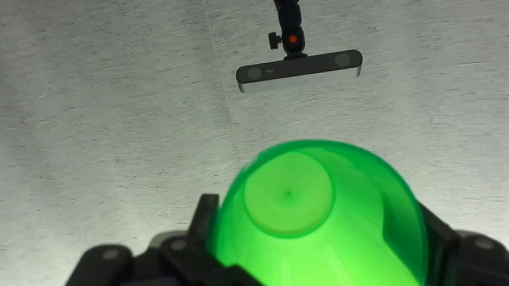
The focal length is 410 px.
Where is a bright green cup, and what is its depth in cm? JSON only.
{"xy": [319, 225], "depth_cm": 16.5}
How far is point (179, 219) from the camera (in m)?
1.225
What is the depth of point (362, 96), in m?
1.016
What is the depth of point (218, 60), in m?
1.001
